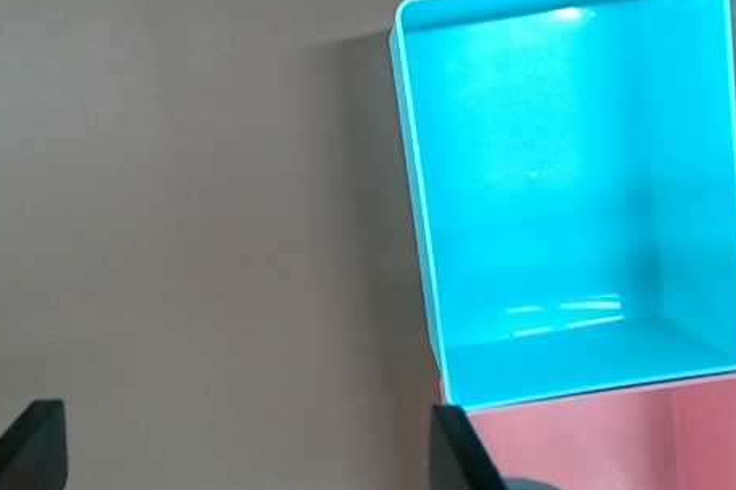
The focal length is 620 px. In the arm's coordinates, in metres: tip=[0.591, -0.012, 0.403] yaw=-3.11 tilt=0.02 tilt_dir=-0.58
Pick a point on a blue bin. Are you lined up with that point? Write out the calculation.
Blue bin: at (415, 191)
Spot straight below the gripper: (287, 212)
Gap right in the image ≈ 0.105 m
Gap up in the image ≈ 0.023 m
Image right, in the arm's axes = (cos(yaw), sin(yaw)) = (cos(-3.11), sin(-3.11)) = (-1.000, -0.032)
Image up, in the arm's axes = (-sin(yaw), cos(yaw)) = (0.032, -1.000)
Move = gap right × image right + gap up × image up = 0.105 × (-1.000, -0.032) + 0.023 × (0.032, -1.000) = (-0.104, -0.026) m
Goal = tip + move = (0.591, -0.012) + (-0.104, -0.026) = (0.487, -0.038) m
Length of the move = √((-0.104)² + (-0.026)²) = 0.107 m
Lined up (within 0.02 m)? 0.107 ≥ 0.02, so no
